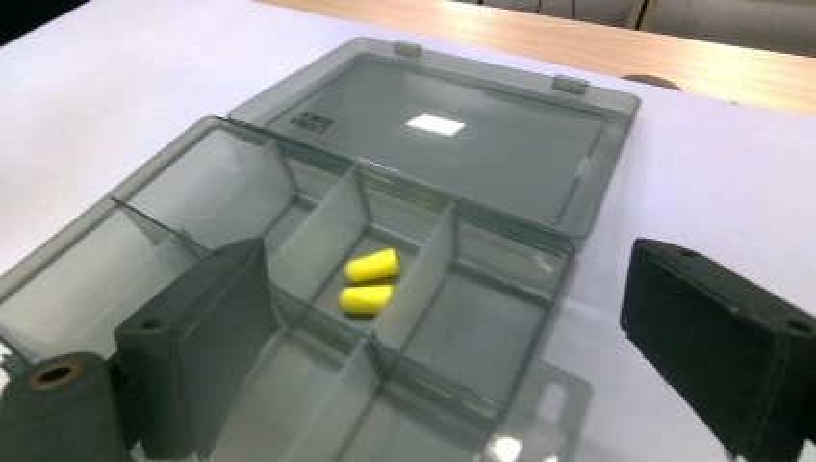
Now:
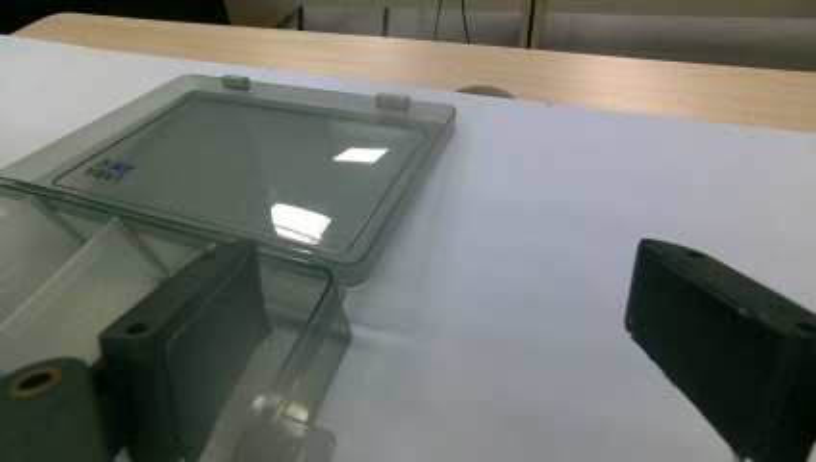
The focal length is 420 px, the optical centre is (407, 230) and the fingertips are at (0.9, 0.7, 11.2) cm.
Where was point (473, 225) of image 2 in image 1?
[662, 216]
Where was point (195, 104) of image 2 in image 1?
[367, 66]
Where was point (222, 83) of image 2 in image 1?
[394, 48]
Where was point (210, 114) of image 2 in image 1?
[382, 77]
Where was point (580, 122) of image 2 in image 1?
[769, 124]
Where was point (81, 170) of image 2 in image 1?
[286, 119]
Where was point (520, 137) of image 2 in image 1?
[703, 134]
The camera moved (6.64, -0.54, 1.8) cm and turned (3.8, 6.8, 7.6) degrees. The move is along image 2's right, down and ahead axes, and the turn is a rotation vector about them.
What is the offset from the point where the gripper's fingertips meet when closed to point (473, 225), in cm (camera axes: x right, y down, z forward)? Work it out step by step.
In image 1: (662, 216)
Lens distortion: small
With the camera's turn undone = (662, 216) rotated by (-3.8, -6.8, -7.6) degrees = (596, 215)
Parallax in x = 596 - 473 = 123 px
Pixels from centre = 596 - 407 = 189 px
Depth = (focal length * move right - pixels from centre * move ahead) / parallax = (420 * 6.64 - 189 * 1.8) / 123 = (2788.8 - 340.2) / 123 = 2448.6 / 123 = 19.9 cm
Right of the camera = (x - centre x) * depth / focal length = (473 - 407) * 19.9 / 420 = 3.1 cm
Down from the camera = (y - centre y) * depth / focal length = (225 - 230) * 19.9 / 420 = -0.2 cm
From the fingertips = (right, down, depth) - fingertips = (3.1, -0.2, 19.9) - (0.9, 0.7, 11.2) = (2.2, -0.9, 8.7) cm
If I closed now, would that point be between the fingertips? no
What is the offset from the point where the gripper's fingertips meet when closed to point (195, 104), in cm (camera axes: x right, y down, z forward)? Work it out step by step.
In image 1: (367, 66)
Lens distortion: small
With the camera's turn undone = (367, 66) rotated by (-3.8, -6.8, -7.6) degrees = (298, 104)
Parallax in x = 298 - 195 = 103 px
Pixels from centre = 298 - 407 = -109 px
Depth = (focal length * move right - pixels from centre * move ahead) / parallax = (420 * 6.64 - (-109) * 1.8) / 103 = (2788.8 - (-196.2)) / 103 = 2985 / 103 = 29.0 cm
Right of the camera ~ -14.8 cm
Down from the camera ~ -8.7 cm
From the fingertips = (right, down, depth) - fingertips = (-14.8, -8.7, 29.0) - (0.9, 0.7, 11.2) = (-15.7, -9.4, 17.8) cm
If I closed now, would that point be between the fingertips? no
